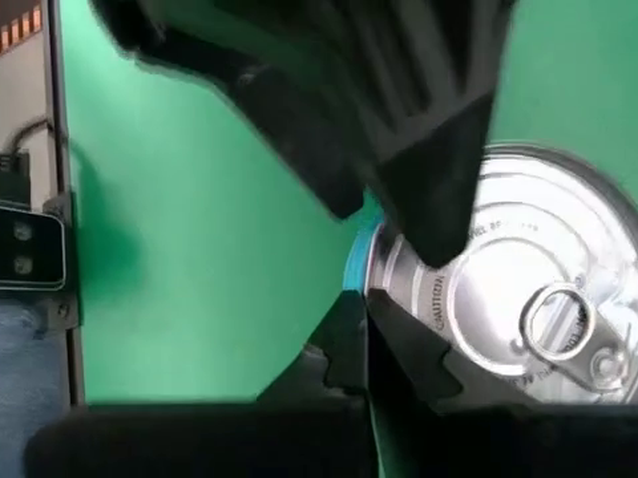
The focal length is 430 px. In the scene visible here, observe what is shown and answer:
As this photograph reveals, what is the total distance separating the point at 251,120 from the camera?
12.3 cm

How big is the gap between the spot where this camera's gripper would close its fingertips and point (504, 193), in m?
0.049

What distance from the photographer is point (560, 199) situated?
0.115 m

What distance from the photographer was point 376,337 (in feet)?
0.281

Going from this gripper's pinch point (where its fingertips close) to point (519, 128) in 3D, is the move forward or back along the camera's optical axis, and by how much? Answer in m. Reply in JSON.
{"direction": "forward", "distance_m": 0.056}

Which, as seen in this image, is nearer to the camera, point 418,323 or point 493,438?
point 493,438

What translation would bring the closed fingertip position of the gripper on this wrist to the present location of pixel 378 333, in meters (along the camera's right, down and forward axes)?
(0.001, 0.000, -0.025)

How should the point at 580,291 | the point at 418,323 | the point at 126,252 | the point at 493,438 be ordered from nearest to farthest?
1. the point at 493,438
2. the point at 418,323
3. the point at 580,291
4. the point at 126,252

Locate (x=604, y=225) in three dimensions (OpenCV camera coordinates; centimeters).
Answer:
(7.6, -0.4, 11.5)

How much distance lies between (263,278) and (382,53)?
14.7 cm

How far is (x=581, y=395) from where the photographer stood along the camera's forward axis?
11.0cm

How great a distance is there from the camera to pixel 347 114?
7.2 cm

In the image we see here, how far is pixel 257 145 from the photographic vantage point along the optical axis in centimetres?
21.2

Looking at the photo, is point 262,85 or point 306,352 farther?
point 262,85

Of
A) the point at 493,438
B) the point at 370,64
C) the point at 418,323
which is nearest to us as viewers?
the point at 493,438

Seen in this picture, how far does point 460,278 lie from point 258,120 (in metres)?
0.070

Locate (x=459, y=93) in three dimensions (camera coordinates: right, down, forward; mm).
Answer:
(24, -25, 73)

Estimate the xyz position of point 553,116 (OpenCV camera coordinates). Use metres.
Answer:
(0.088, -0.046, 0.162)

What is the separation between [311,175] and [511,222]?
0.057 meters

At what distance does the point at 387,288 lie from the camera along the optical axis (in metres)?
0.112

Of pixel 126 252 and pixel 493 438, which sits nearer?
pixel 493 438

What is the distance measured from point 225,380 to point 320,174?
11.8cm

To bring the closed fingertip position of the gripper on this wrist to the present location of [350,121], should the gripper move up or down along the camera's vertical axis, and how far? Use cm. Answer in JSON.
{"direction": "up", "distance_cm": 3.8}

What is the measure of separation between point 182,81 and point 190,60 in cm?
13.1

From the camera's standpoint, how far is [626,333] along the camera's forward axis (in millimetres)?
113

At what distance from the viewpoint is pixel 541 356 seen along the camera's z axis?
0.109 m

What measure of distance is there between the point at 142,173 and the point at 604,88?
0.714ft
